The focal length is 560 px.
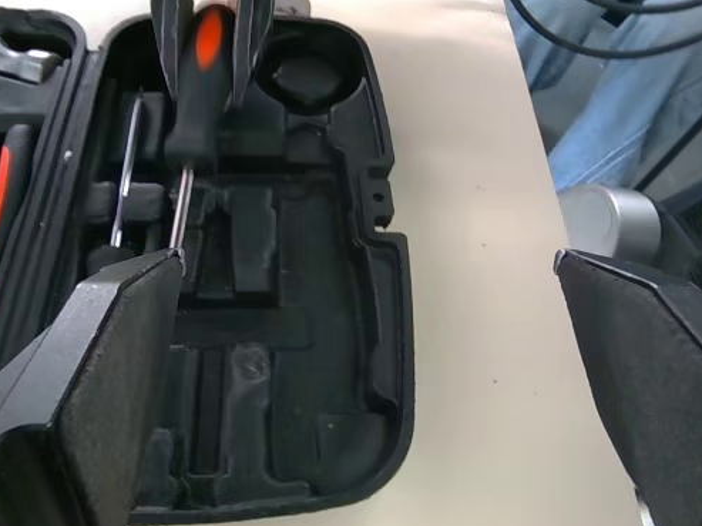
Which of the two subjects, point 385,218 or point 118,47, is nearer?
point 385,218

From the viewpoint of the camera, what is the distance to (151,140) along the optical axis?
0.260m

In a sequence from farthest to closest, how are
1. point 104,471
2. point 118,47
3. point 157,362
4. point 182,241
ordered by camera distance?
point 118,47, point 182,241, point 157,362, point 104,471

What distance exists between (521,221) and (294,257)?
4.57 inches

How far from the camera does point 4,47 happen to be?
0.910 ft

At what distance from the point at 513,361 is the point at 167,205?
6.39 inches

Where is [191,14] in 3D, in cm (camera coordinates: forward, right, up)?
(25.8, -7.5, 11.8)

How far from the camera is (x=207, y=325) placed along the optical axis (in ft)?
0.747

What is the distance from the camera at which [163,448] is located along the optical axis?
0.620 ft

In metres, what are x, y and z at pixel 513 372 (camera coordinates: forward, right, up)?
(0.242, 0.068, -0.046)

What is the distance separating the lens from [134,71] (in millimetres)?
283

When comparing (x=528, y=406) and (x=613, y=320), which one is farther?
(x=528, y=406)

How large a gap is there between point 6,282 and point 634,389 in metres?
0.212

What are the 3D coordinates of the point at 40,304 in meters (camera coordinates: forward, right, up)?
(0.204, -0.115, -0.015)

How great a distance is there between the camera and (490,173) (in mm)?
297

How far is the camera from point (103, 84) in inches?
10.46

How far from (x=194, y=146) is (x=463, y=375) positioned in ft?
0.503

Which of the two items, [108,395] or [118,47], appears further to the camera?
[118,47]

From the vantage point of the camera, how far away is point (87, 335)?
0.221 feet

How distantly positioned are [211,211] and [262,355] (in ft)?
0.225

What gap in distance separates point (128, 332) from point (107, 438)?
0.014 meters

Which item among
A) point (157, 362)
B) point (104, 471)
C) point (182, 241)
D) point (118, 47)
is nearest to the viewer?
point (104, 471)

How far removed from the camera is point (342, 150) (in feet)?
0.856
